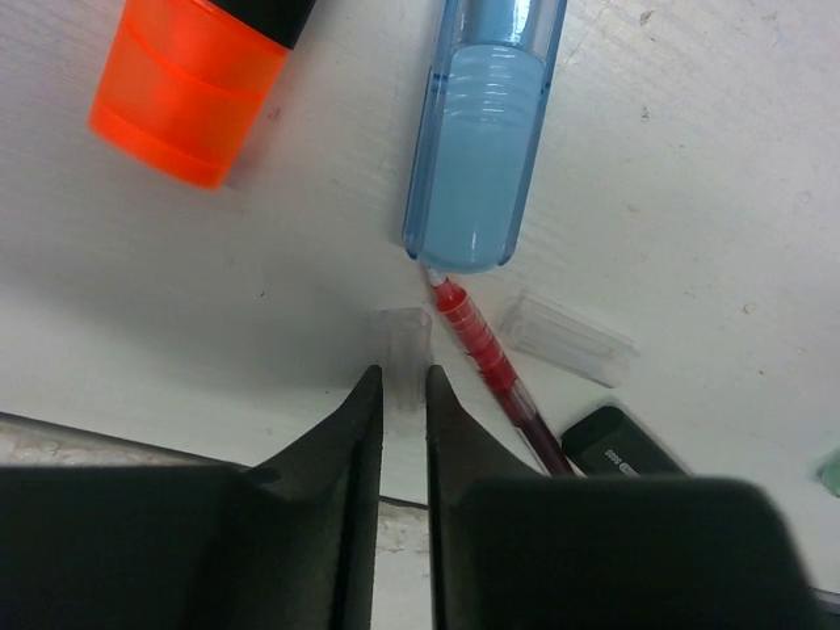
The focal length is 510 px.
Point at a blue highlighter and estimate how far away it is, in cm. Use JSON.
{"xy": [496, 46], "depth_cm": 9.7}
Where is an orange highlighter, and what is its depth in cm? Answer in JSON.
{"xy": [193, 64], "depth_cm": 8.9}
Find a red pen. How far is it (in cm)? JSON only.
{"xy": [456, 307], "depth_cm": 13.8}
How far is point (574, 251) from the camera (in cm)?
13.7
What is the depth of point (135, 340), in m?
0.133
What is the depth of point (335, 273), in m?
0.131
